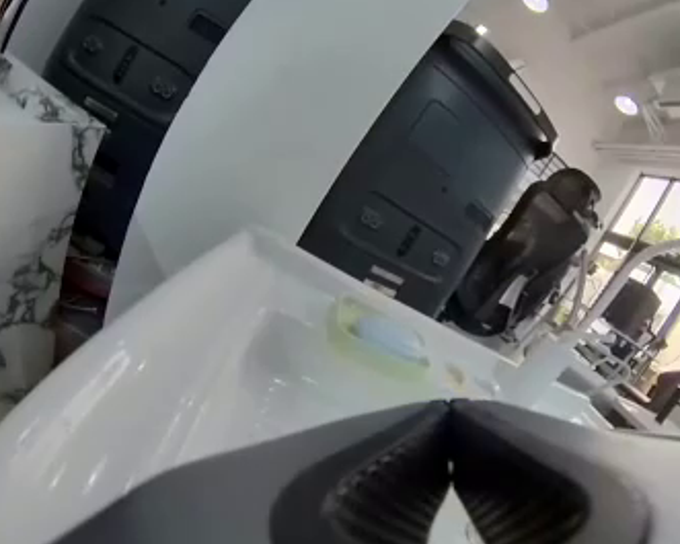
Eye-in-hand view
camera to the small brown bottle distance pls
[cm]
I don't see any small brown bottle in this image.
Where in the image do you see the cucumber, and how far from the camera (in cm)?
I can't spot any cucumber.
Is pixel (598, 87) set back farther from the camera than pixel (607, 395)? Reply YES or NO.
YES.
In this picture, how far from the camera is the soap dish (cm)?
About 33.6 cm.
